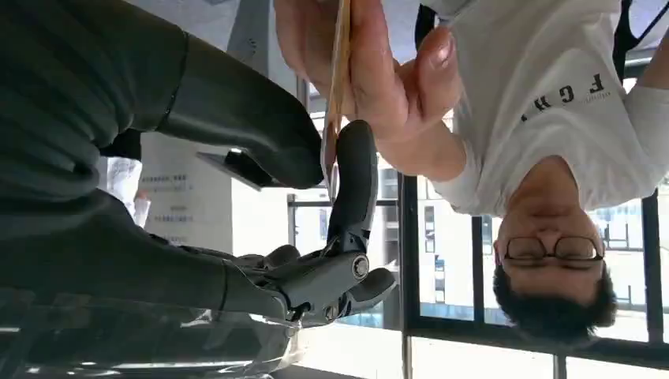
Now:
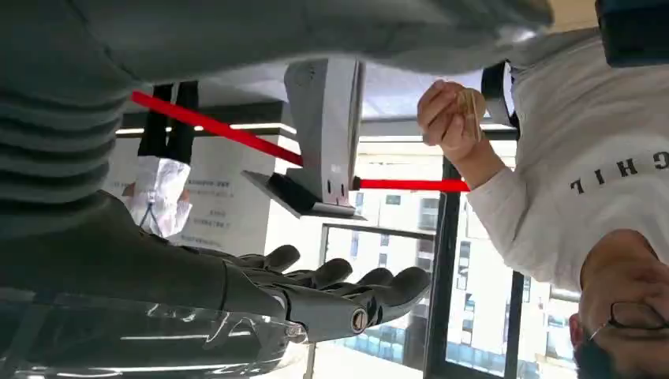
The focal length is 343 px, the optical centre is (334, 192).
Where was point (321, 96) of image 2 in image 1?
[267, 71]
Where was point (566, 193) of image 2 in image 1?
[498, 130]
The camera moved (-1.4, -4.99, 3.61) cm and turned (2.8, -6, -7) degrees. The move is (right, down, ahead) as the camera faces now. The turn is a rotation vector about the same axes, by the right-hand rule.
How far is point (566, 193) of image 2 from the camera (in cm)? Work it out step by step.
Same point in image 1: (498, 130)
Lens distortion: small
Without the rotation = (498, 130) rotated by (-2.8, 6, 7) degrees = (549, 168)
Parallax in y = 168 - 193 = -25 px
Pixels from centre = 168 - 192 = -24 px
Depth = (focal length * move down - pixels from centre * move ahead) / parallax = (343 * (-4.99) - (-24) * 3.61) / (-25) = (-1711.57 - (-86.64)) / (-25) = -1624.93 / (-25) = 65.0 cm
